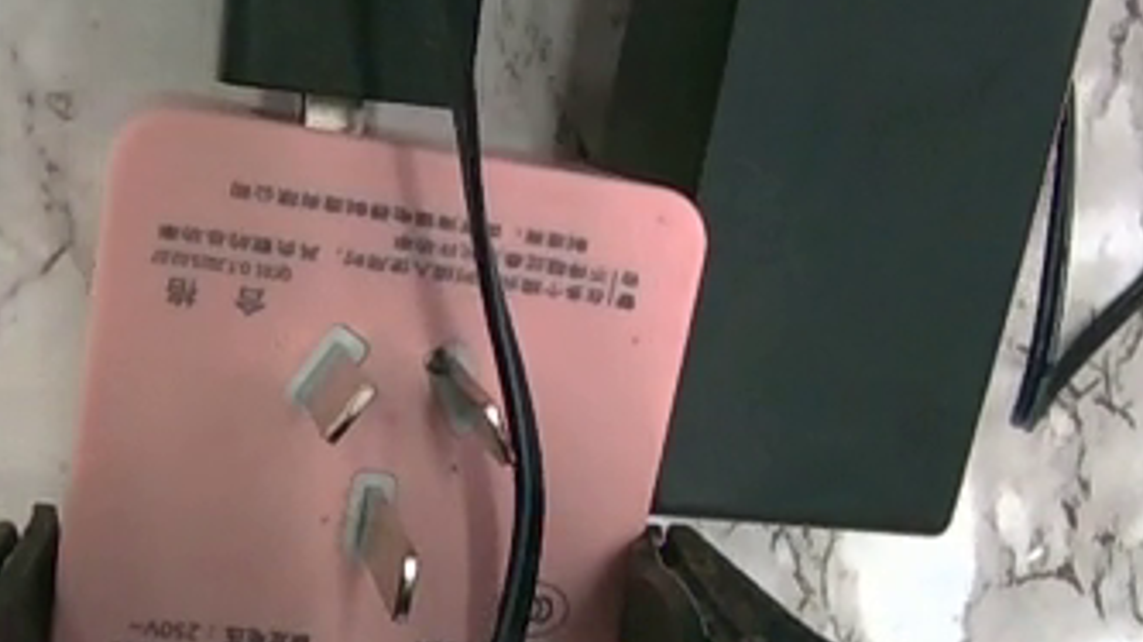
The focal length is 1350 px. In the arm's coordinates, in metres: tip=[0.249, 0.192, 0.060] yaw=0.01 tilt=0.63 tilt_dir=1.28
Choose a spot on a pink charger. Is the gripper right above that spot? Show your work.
Pink charger: pixel (290, 496)
Spot straight below the gripper: (359, 563)
Error right in the picture ≈ -0.009 m
Error up in the picture ≈ 0.013 m
Picture right, in the arm's axes = (cos(yaw), sin(yaw)) = (cos(0.01), sin(0.01)) = (1.000, 0.010)
Picture up, in the arm's axes = (-sin(yaw), cos(yaw)) = (-0.010, 1.000)
Move = error right × picture right + error up × picture up = -0.009 × (1.000, 0.010) + 0.013 × (-0.010, 1.000) = (-0.009, 0.013) m
New position = tip + move = (0.249, 0.192) + (-0.009, 0.013) = (0.240, 0.205) m
Distance to move = √((-0.009)² + 0.013²) = 0.016 m
Lined up (within 0.02 m)? 0.016 < 0.02, so yes
